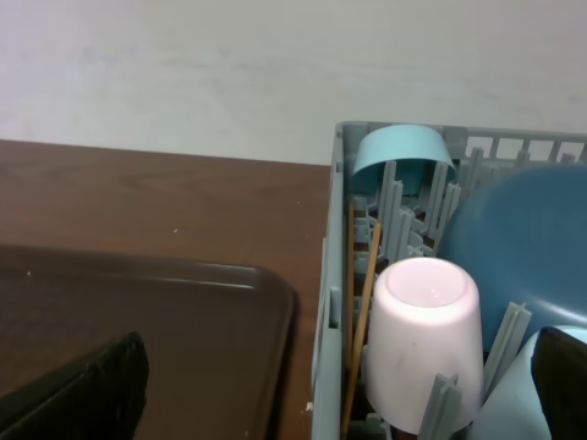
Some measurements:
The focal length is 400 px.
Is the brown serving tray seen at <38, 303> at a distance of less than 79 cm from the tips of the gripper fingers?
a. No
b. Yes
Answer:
b.
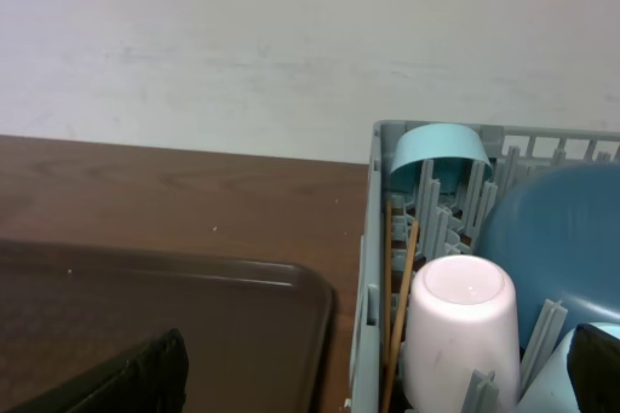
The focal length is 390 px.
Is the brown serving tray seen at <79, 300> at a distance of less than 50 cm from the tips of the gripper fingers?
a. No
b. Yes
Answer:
b.
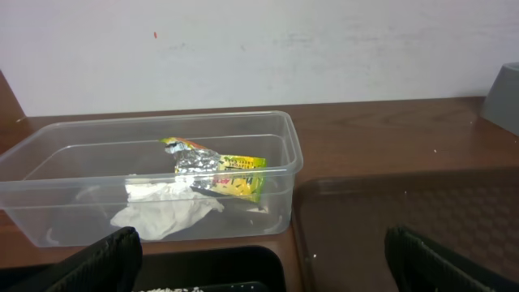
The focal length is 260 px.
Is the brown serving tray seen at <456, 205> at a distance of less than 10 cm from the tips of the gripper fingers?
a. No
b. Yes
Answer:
a.
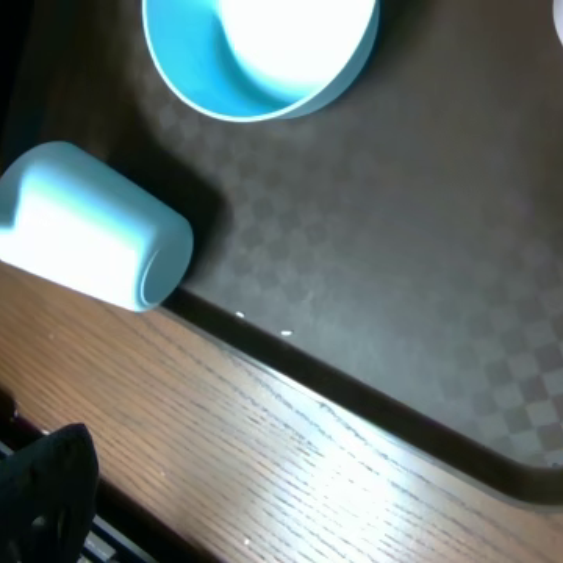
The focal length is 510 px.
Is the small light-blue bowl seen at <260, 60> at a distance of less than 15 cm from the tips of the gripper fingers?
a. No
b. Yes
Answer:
a.
